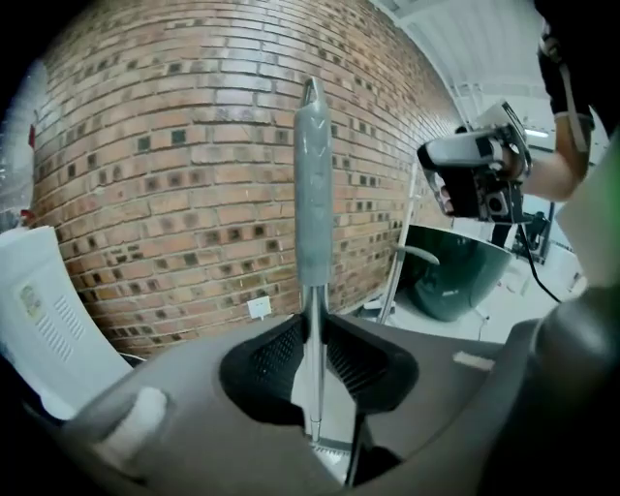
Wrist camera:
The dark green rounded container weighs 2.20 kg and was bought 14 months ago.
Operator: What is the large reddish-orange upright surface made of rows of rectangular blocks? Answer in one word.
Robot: Wall
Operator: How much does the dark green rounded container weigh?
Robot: The dark green rounded container weighs 2.20 kg.
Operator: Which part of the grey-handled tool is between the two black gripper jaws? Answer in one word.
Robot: Shaft
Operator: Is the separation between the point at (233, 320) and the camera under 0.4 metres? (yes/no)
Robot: no
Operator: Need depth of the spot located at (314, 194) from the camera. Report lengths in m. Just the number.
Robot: 0.086
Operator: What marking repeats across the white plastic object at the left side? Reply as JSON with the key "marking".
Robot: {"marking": "parallel slots"}
